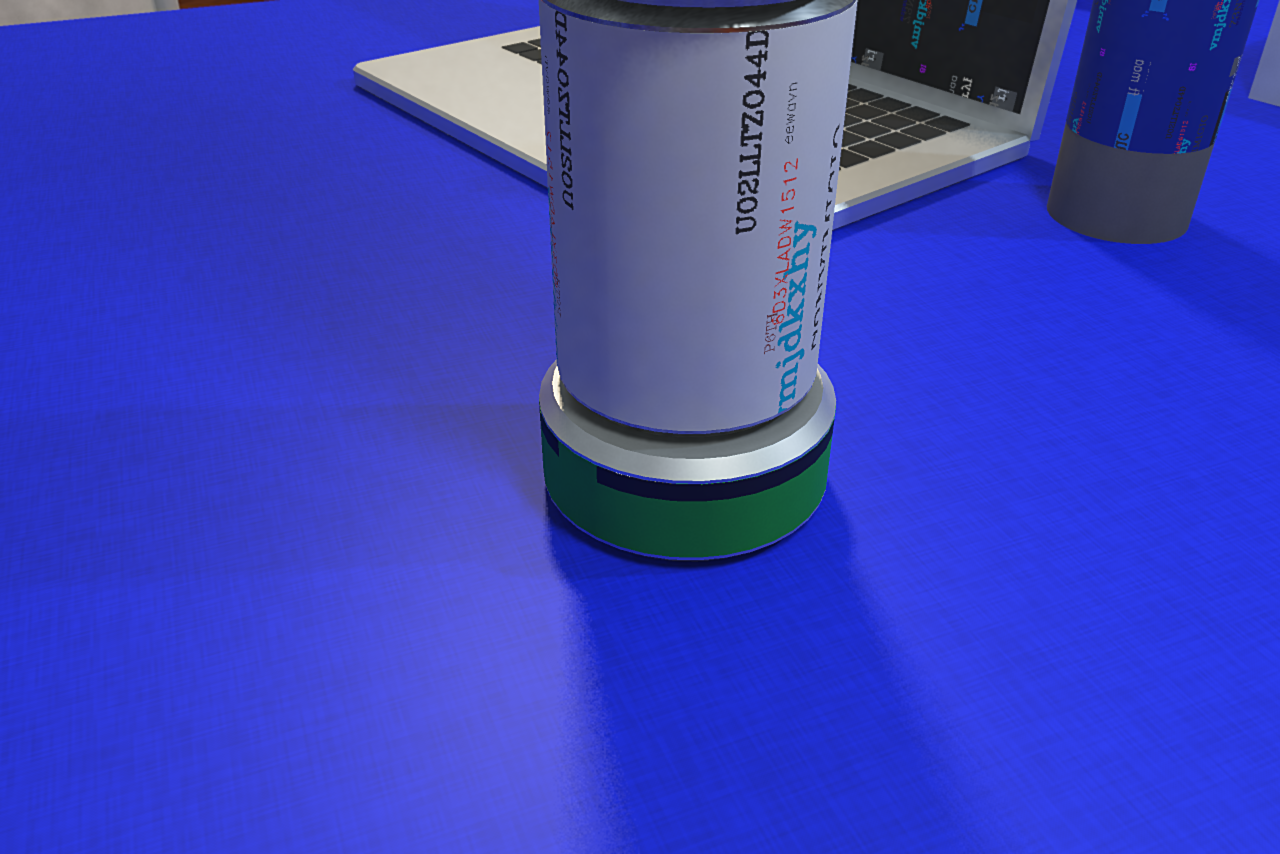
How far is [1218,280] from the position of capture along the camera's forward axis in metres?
0.439

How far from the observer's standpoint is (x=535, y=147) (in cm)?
52.6

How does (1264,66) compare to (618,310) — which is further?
(1264,66)

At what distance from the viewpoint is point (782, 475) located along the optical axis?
28.8 cm

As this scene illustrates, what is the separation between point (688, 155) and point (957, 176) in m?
0.314

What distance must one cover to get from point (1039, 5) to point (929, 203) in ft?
0.373

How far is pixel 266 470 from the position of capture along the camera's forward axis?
1.097 ft

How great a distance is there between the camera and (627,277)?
261 millimetres

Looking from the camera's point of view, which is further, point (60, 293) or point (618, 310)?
point (60, 293)

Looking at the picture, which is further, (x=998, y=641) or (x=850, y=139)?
(x=850, y=139)

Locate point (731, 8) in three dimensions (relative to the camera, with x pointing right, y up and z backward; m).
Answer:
(0.019, 0.086, -0.226)

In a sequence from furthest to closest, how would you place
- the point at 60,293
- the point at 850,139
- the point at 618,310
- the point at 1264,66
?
the point at 1264,66 → the point at 850,139 → the point at 60,293 → the point at 618,310

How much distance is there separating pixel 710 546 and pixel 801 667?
0.137 feet

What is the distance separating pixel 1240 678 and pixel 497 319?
10.54 inches

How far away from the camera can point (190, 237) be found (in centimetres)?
47.1

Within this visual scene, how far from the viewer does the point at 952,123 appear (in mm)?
551

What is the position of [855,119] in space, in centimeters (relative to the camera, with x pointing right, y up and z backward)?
(11.0, 15.7, -55.6)

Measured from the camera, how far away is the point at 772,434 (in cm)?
29.0

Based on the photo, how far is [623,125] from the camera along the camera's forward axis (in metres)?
0.240

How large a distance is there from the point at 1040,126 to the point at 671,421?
354 mm

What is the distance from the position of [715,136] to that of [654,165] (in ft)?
0.049

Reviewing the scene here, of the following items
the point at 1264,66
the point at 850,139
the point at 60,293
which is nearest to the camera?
the point at 60,293

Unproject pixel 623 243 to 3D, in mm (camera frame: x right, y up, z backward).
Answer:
(-4, 43, -257)
